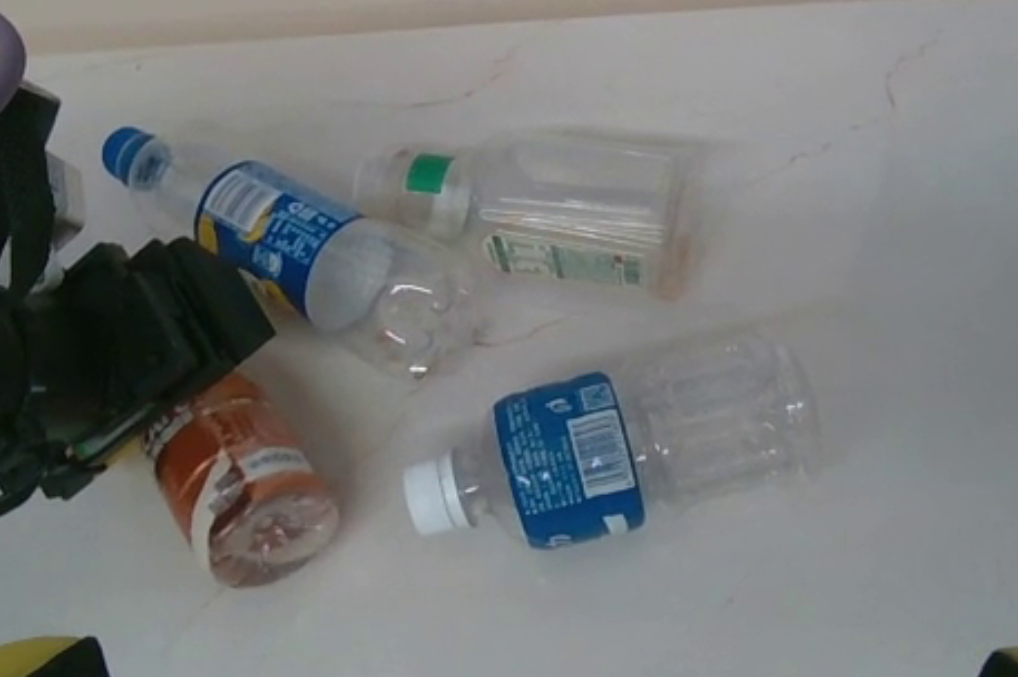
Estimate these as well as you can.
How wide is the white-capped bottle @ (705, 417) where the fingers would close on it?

That'd be about 61 millimeters.

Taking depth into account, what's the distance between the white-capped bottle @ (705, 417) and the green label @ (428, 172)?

Around 173 millimeters, point to point.

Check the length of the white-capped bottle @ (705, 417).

Roughly 167 millimeters.

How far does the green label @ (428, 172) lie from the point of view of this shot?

415 millimeters, roughly.

